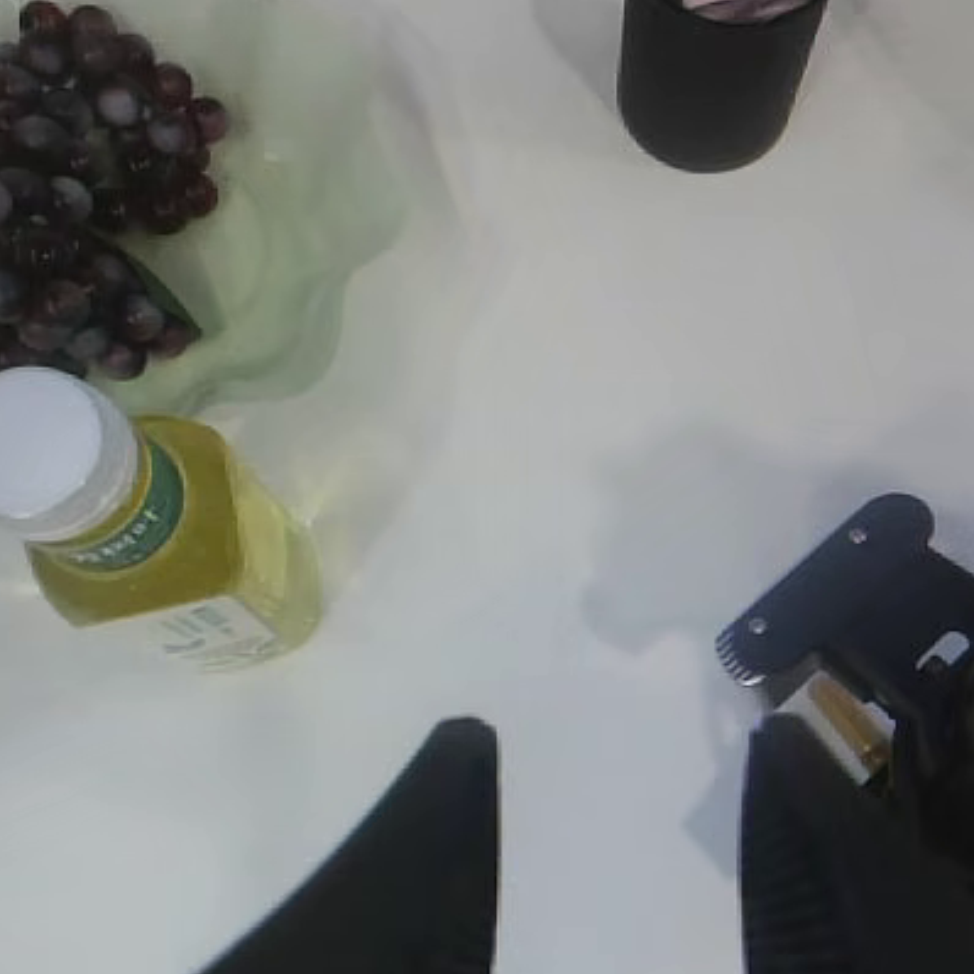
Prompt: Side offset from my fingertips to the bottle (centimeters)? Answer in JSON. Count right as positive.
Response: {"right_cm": -13}

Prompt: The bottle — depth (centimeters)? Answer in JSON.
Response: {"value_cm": 33}

